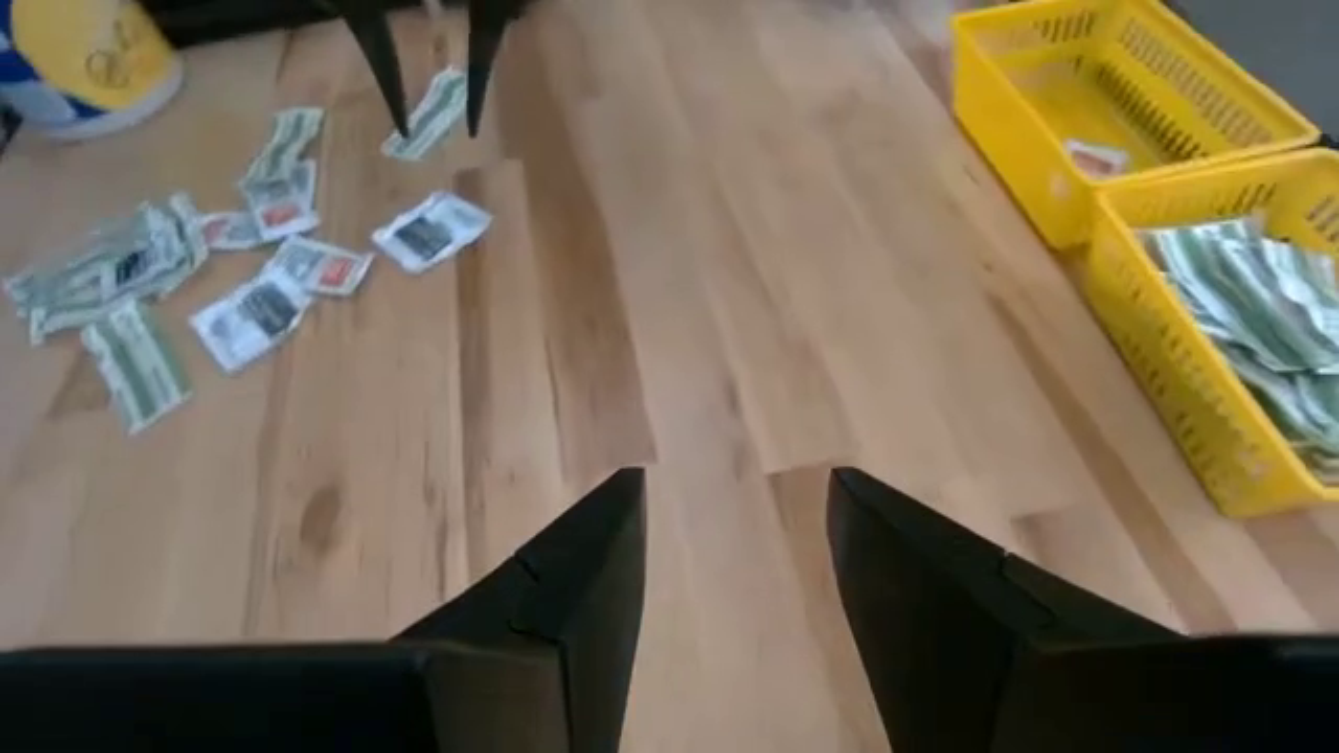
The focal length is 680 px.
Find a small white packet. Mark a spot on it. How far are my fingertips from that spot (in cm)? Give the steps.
Where the fingertips would meet: pixel (748, 490), depth ~ 10.9 cm
Small white packet: pixel (444, 222), depth ~ 39.8 cm
Ahead = object depth - fingertip depth = 39.8 - 10.9 = 28.9 cm
Right of the fingertips ~ -15.1 cm
Down from the fingertips ~ -10.8 cm
Straight-line distance = sqrt(ahead**2 + right**2 + down**2) = sqrt(28.9**2 + (-15.1)**2 + (-10.8)**2) = 34.3 cm
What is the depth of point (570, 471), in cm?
30.3
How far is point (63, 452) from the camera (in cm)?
32.8
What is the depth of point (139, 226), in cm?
40.8
